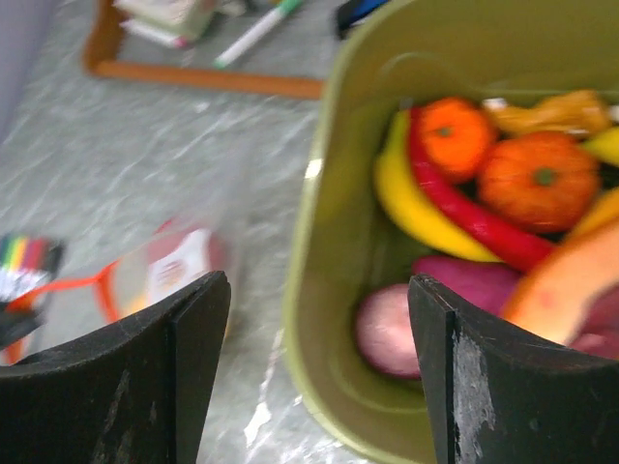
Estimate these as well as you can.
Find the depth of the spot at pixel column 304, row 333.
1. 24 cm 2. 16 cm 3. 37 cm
1
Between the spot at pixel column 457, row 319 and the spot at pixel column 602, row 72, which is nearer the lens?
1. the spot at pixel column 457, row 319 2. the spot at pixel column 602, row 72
1
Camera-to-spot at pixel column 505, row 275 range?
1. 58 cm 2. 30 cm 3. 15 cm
2
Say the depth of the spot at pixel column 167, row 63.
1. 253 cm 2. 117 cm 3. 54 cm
3
